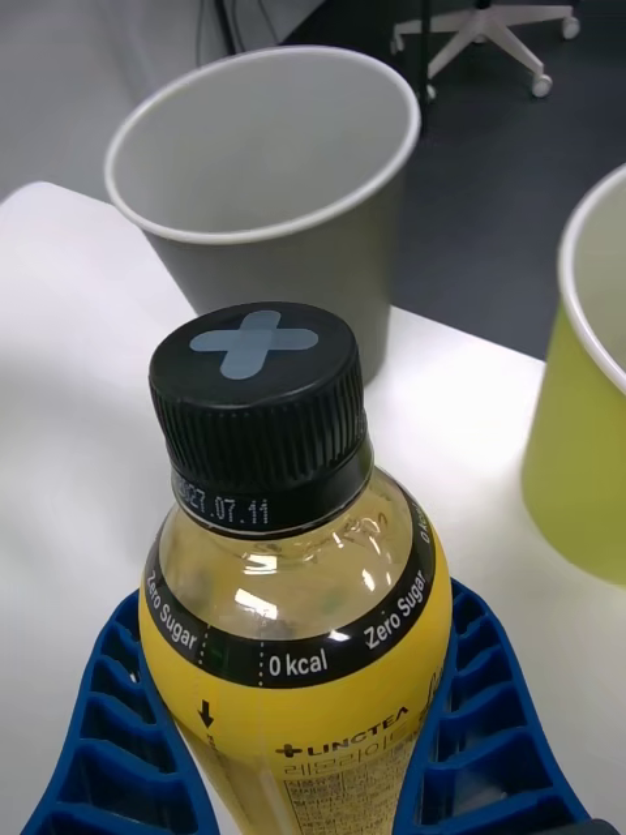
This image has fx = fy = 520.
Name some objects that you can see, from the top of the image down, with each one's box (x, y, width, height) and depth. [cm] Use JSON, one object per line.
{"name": "gray cup", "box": [106, 47, 314, 331], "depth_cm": 45.6}
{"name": "yellow-green cup", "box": [522, 166, 104, 417], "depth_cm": 30.0}

